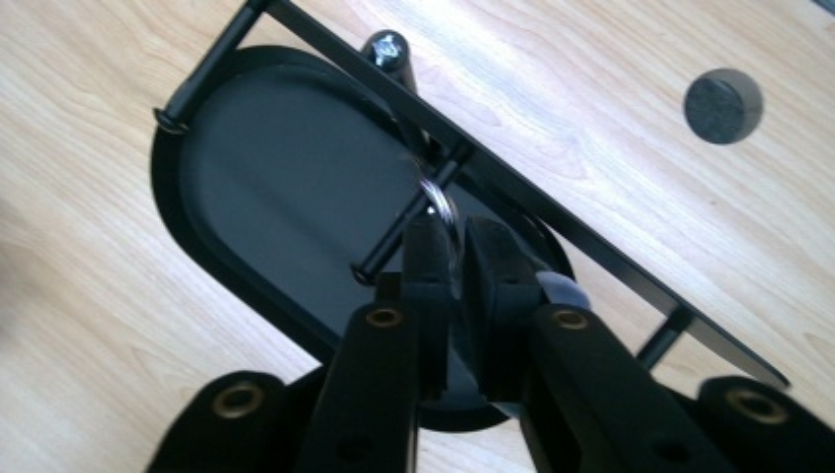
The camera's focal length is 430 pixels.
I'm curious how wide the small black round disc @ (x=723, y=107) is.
50 mm
